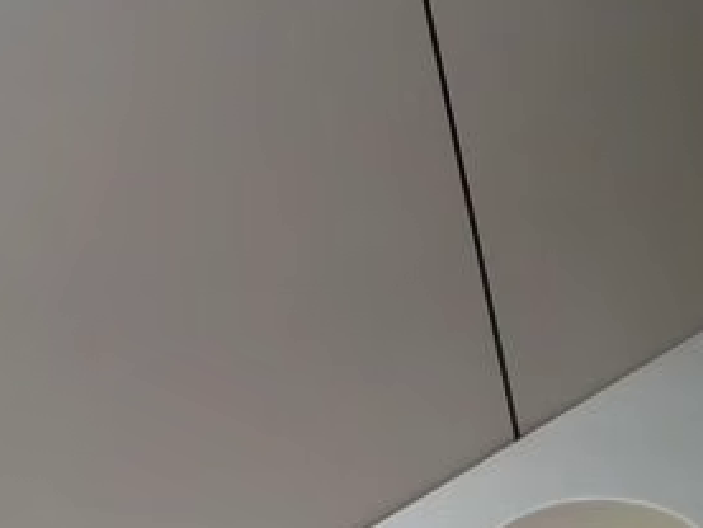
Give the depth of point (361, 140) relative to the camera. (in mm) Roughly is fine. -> 588 mm.
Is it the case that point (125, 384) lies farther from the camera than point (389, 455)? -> Nope.
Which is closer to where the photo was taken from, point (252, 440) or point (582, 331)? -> Point (252, 440).
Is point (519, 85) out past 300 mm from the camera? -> Yep.
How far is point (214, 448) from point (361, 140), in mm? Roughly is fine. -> 198 mm.
